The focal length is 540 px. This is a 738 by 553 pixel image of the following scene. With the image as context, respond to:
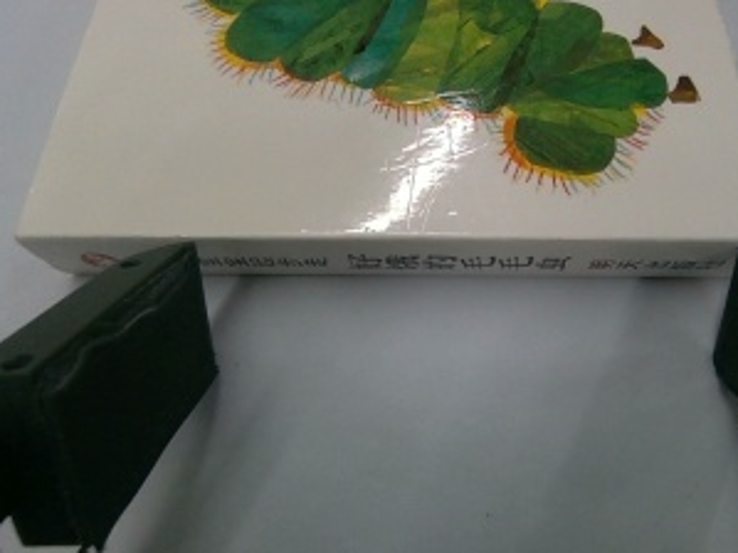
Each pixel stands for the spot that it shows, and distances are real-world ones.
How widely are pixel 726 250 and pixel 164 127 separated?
101 millimetres

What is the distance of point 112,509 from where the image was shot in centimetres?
6.6

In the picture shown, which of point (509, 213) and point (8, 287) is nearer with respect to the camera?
point (509, 213)

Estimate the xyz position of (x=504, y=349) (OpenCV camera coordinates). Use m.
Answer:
(0.025, 0.013, 0.095)

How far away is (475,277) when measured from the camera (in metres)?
0.101

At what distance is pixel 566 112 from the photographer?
9.4cm

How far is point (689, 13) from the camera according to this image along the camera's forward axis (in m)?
0.101

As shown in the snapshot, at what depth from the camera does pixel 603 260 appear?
0.090 meters

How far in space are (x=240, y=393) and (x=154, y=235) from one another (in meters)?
0.030

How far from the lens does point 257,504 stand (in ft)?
0.293

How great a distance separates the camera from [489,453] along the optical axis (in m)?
0.088

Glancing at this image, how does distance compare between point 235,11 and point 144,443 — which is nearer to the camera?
point 144,443

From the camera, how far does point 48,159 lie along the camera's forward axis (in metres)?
0.100

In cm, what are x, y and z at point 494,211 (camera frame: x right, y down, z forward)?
(2.1, -1.1, 8.8)

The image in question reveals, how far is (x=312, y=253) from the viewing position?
9.3 cm

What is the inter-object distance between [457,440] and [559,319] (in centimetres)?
2.9

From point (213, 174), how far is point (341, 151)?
0.022 meters

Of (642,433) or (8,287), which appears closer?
(642,433)

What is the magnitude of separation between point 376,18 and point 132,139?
0.052 m

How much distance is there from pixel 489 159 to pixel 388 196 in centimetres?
1.9

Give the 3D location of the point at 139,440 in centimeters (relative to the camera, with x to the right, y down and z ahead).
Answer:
(-2.9, 2.1, 7.2)
